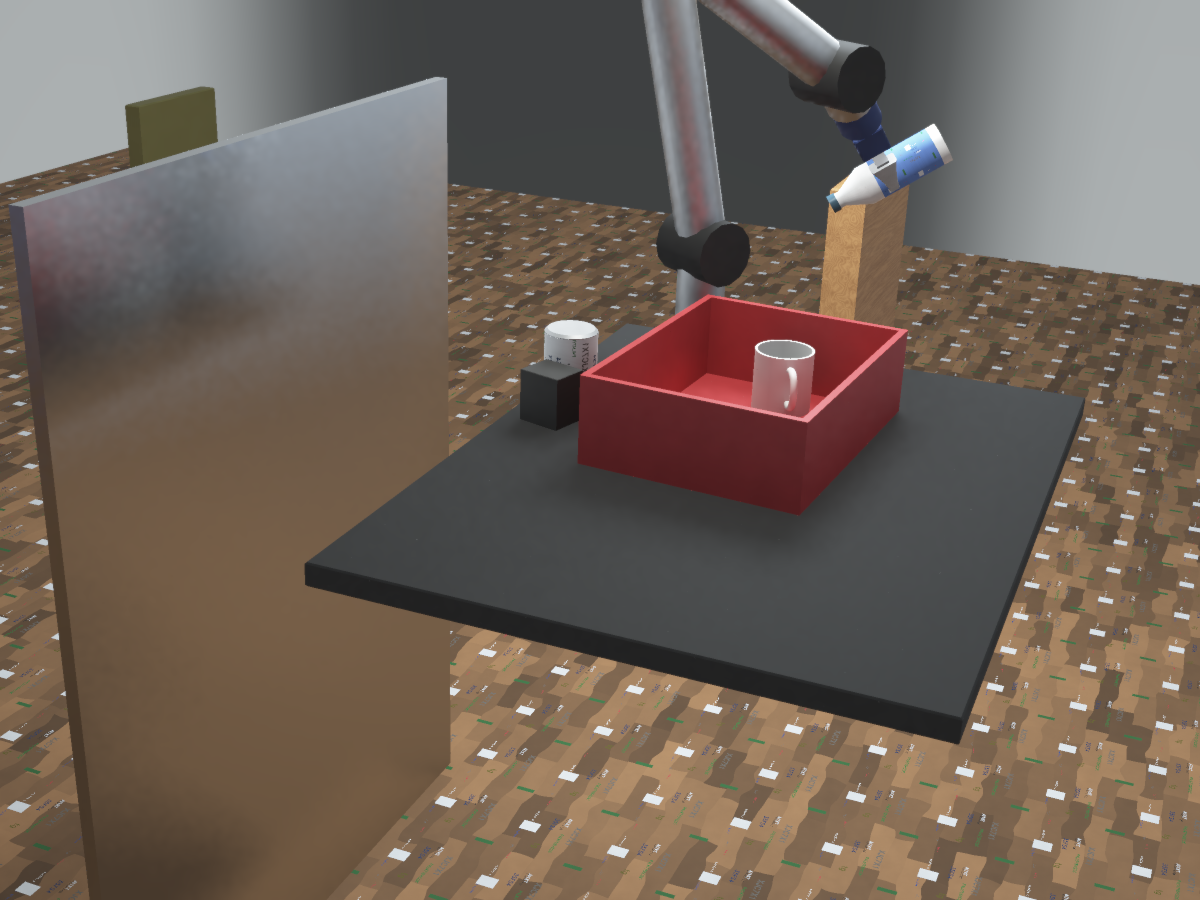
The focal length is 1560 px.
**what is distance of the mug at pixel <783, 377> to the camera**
about 2.12 m

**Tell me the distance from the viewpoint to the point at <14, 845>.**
about 2.73 m

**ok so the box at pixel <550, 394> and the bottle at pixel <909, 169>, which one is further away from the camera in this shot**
the bottle

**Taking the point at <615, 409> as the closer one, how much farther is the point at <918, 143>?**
about 0.54 m

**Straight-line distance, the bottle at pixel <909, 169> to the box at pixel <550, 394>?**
about 0.79 m

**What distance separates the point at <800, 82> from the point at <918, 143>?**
about 0.28 m

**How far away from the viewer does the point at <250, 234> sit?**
about 2.08 m

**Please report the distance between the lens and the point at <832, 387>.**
about 2.22 m

